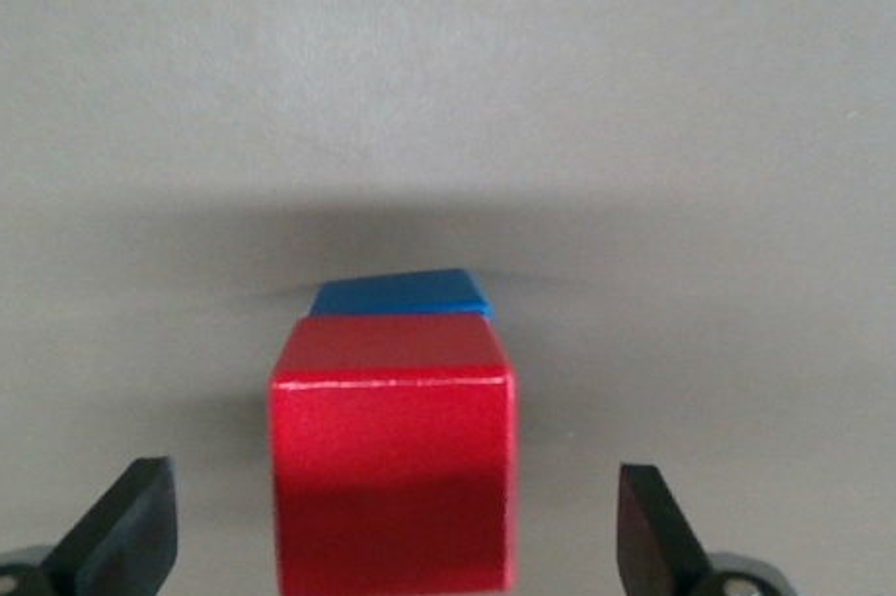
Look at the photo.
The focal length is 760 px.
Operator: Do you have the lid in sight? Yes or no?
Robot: No.
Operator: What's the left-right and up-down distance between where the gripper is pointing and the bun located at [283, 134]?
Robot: I don't see a bun.
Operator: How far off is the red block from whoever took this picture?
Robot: Seen from the camera, the red block lies at a depth of 15.1 cm.
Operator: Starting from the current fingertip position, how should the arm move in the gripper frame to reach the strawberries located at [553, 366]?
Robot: I'd need a view that shows the strawberries, and this one doesn't.
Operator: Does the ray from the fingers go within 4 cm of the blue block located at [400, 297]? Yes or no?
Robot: Yes.
